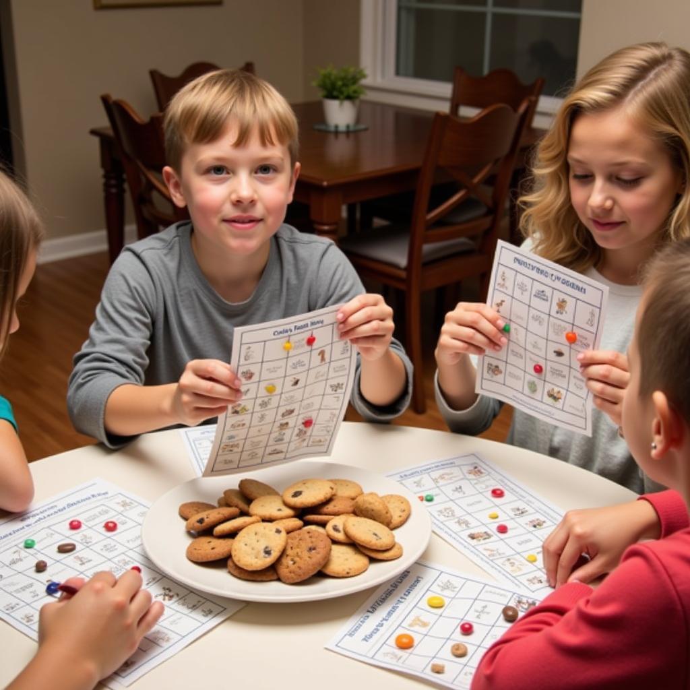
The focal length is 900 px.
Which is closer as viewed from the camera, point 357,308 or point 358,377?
point 357,308

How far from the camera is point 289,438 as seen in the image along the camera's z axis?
1.24 meters

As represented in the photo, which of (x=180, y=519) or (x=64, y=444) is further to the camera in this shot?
(x=64, y=444)

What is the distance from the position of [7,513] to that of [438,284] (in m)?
2.18

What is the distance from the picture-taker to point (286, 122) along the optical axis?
1.55 m

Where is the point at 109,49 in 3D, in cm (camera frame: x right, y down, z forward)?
(-118, -149, 451)

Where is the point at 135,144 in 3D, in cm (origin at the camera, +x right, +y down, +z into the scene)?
(-74, -71, 315)

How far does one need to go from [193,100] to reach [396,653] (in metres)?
0.99

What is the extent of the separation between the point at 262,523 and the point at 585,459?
2.29ft

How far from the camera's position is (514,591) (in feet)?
3.42

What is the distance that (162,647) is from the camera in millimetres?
935

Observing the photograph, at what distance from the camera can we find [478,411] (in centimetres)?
146

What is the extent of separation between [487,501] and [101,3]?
155 inches

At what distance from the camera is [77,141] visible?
4535mm

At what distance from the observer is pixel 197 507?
1120 mm

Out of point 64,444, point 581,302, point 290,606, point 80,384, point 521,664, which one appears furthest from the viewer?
point 64,444

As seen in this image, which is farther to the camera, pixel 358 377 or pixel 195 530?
pixel 358 377

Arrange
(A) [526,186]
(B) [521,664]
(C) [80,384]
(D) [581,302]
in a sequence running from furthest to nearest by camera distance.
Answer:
1. (A) [526,186]
2. (C) [80,384]
3. (D) [581,302]
4. (B) [521,664]

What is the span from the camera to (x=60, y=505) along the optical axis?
47.4 inches

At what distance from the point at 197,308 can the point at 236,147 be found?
1.00 feet

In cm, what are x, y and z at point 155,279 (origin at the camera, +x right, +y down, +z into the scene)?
(-34, -12, 158)

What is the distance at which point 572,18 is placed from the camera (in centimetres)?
417

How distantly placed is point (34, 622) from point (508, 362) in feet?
2.37
